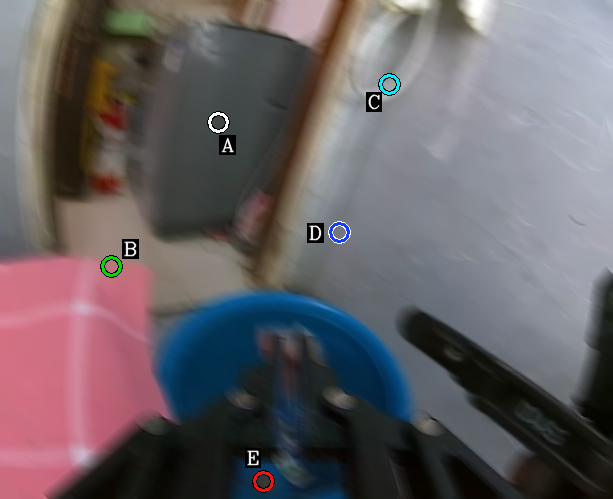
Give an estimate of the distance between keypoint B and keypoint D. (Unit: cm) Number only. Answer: 74
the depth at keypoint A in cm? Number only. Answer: 90
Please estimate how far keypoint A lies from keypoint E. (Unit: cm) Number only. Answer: 103
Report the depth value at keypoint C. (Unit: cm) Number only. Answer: 68
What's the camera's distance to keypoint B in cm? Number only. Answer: 20
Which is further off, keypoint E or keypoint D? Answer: keypoint D
